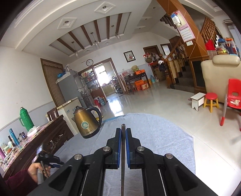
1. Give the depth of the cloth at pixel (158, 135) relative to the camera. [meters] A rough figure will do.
roughly 0.39 m
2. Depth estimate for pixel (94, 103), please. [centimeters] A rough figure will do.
roughly 402 cm
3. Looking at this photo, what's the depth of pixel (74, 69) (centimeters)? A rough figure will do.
roughly 406 cm
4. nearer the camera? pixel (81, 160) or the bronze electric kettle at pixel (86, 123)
pixel (81, 160)
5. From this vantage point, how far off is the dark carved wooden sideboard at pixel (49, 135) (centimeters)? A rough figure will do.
roughly 60 cm
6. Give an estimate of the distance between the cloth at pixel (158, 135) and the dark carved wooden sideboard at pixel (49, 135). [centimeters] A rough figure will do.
roughly 83 cm
